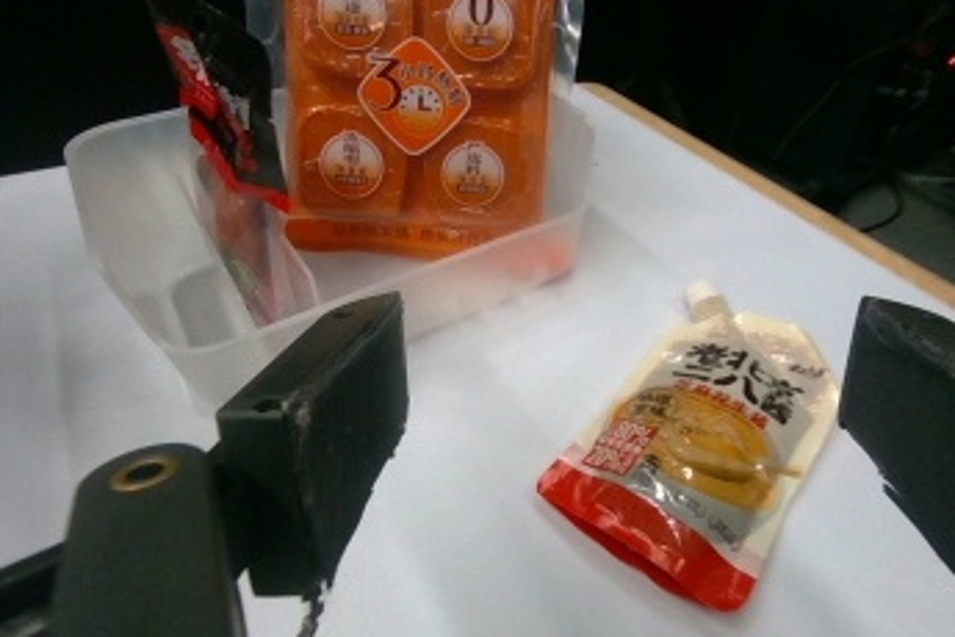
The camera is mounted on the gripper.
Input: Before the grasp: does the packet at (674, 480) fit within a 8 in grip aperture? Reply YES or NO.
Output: YES
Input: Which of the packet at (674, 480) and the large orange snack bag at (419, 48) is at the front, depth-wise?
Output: packet
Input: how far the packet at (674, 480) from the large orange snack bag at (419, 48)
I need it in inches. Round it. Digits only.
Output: 10
